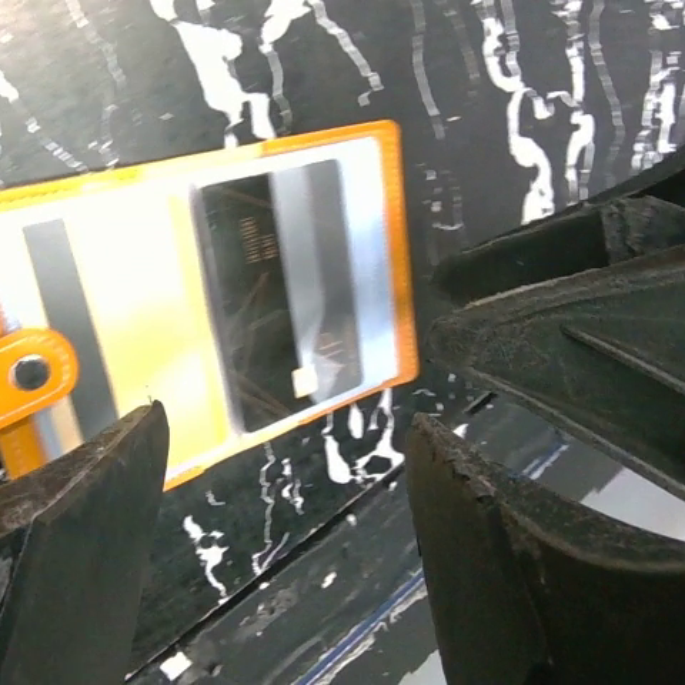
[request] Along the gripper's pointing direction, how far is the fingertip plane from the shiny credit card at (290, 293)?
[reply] 70 millimetres forward.
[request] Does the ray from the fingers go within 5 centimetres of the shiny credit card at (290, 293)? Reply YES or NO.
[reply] YES
